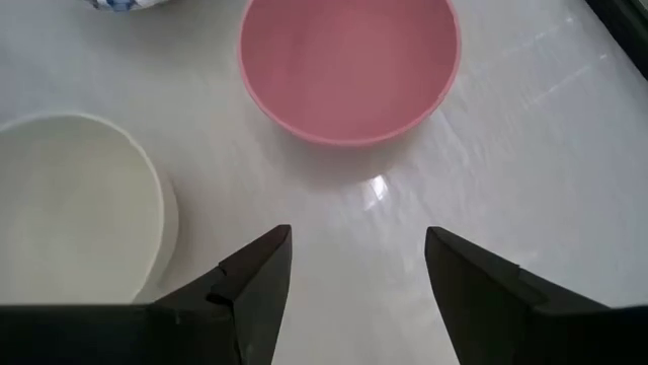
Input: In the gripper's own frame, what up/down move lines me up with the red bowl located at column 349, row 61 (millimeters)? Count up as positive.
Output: 56
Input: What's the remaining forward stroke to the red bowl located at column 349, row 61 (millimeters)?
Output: 200
